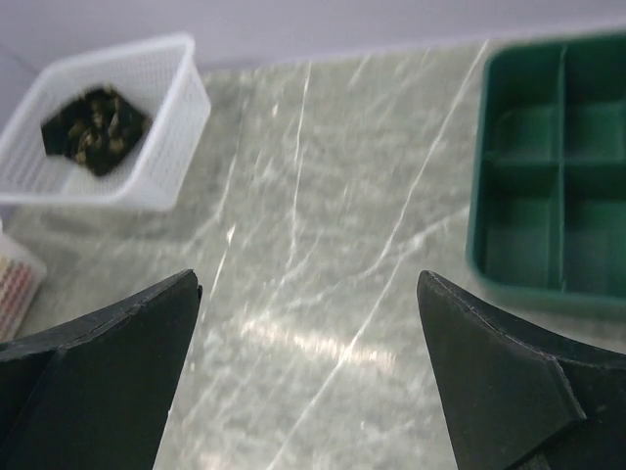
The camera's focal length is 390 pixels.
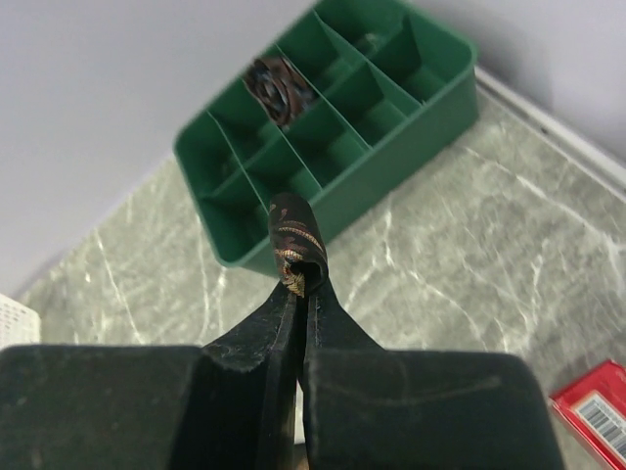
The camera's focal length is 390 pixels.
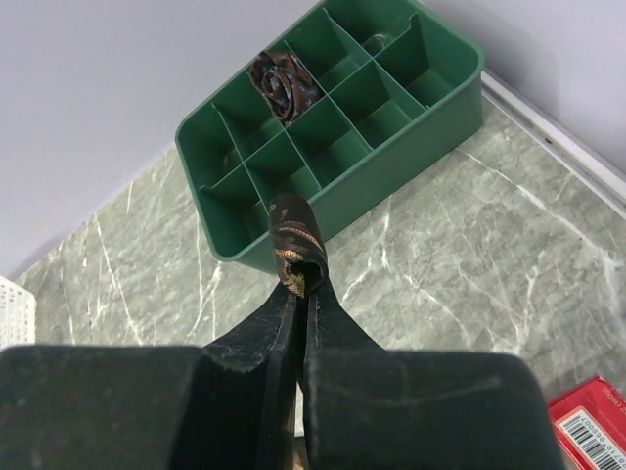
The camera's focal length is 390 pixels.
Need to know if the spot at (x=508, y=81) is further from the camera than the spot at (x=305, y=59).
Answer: Nope.
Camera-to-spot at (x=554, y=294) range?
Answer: 30.4 cm.
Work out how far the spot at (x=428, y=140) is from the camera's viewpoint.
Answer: 35.5 cm.
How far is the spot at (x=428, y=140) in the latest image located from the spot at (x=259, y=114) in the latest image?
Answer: 25.7 cm.
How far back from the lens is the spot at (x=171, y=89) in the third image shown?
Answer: 56.3 cm.
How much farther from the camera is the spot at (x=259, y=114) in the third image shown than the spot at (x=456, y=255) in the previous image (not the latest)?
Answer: 16.8 cm.
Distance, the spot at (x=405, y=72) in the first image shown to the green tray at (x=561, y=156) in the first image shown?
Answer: 25.0 cm.
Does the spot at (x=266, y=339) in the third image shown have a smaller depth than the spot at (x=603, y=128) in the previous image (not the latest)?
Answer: Yep.
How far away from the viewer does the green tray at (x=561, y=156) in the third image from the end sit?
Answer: 30.4 cm.
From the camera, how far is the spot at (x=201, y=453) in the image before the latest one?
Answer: 3.6 cm.
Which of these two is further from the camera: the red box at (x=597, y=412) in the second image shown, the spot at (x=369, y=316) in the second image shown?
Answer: The spot at (x=369, y=316) in the second image shown.
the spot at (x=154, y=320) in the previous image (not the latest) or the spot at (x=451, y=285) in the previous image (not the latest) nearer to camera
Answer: The spot at (x=451, y=285) in the previous image (not the latest).
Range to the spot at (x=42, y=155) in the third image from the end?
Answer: 64.2 cm.
